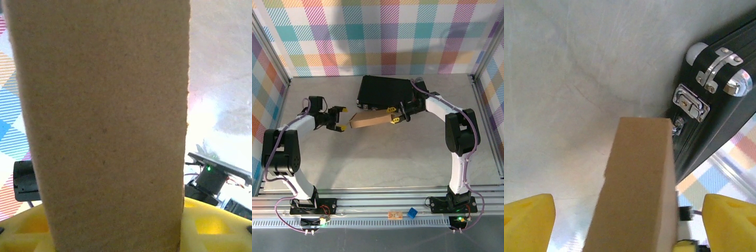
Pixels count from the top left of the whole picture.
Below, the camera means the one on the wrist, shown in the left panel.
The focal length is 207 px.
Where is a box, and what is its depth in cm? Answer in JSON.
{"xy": [108, 115], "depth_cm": 5.3}
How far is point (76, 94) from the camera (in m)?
0.05
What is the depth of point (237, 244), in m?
0.06
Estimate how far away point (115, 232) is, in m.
0.06
